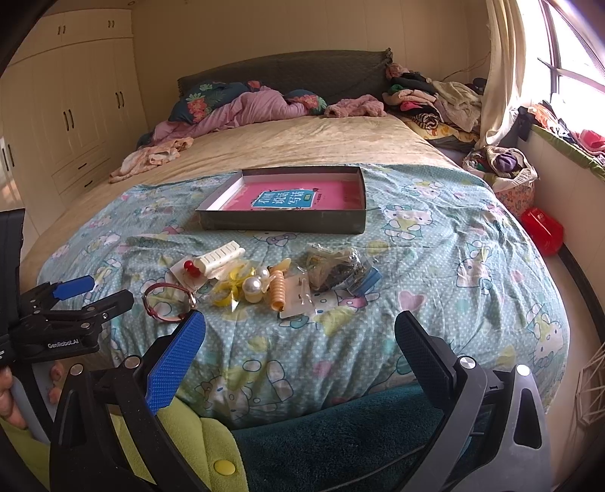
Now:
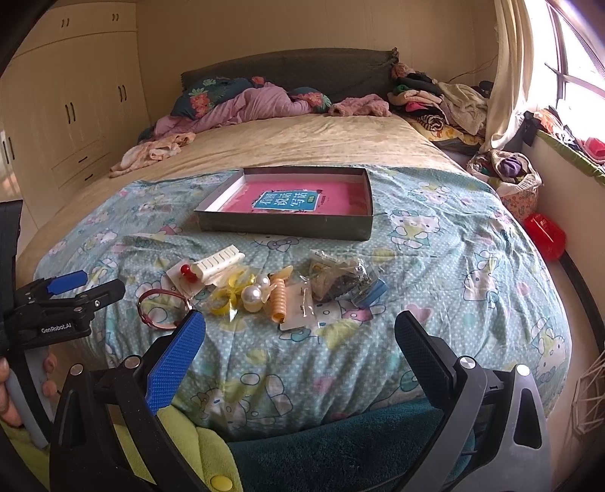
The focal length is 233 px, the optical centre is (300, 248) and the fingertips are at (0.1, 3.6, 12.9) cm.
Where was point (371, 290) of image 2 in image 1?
[365, 278]
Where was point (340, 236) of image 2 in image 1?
[336, 231]
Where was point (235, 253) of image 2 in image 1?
[235, 247]
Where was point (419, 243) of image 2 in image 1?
[412, 235]
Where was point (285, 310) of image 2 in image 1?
[284, 299]
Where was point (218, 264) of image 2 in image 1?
[220, 258]
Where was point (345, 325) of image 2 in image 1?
[341, 312]
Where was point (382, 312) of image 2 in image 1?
[376, 299]
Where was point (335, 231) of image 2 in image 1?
[331, 226]
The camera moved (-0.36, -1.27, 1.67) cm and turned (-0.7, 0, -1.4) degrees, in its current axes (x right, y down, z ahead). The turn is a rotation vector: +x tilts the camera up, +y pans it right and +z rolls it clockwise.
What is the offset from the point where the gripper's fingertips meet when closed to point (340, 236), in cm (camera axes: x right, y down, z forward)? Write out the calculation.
Match in image 1: (336, 231)
Lens distortion: small
Corrected for the turn = (336, 231) rotated by (0.7, 0, 1.4) degrees = (336, 229)
Disparity in y = 229 - 236 = -7 px, too small to triangulate
Estimated depth: about 34.6 cm
Right of the camera: about 6.1 cm
Down from the camera: about -1.7 cm
Offset = (right, down, depth) - fingertips = (6.1, -1.7, 34.6) - (0.1, 3.6, 12.9) = (6.0, -5.3, 21.7) cm
Would closing now pinch that exact spot? no
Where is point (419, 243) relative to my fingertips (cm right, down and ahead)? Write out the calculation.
Match in image 1: (412, 235)
Lens distortion: small
Corrected for the turn = (412, 235) rotated by (0.7, 0, 1.4) degrees = (412, 235)
Disparity in y = 235 - 243 = -8 px, too small to triangulate
Estimated depth: about 32.0 cm
Right of the camera: about 18.1 cm
Down from the camera: about -0.6 cm
Offset = (right, down, depth) - fingertips = (18.1, -0.6, 32.0) - (0.1, 3.6, 12.9) = (18.0, -4.2, 19.1) cm
Would closing now pinch that exact spot? no
